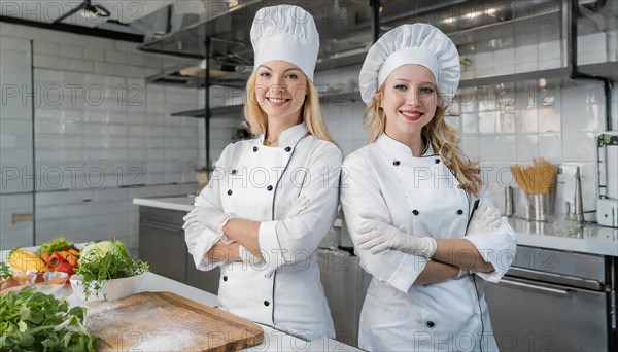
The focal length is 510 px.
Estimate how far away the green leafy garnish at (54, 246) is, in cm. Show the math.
Edge pixels: (39, 251), (73, 244)
Actual size ≈ 13.1 cm
Apparent size = √((73 - 39)² + (251 - 244)²) = 35 px
Distance from the camera = focal length · actual size / apparent size = 510 · 13.1 / 35 = 190.9 cm
